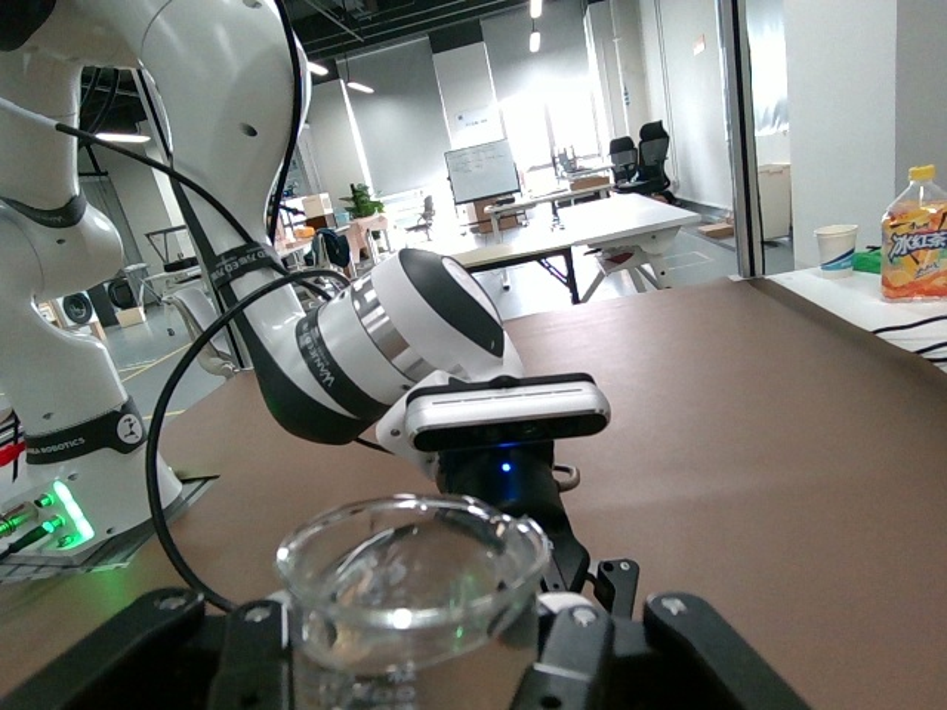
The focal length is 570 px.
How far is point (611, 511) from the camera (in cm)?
53.9
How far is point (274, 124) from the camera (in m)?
0.39
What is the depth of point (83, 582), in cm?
61.1
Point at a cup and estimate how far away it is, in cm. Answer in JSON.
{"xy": [425, 621], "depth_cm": 11.1}
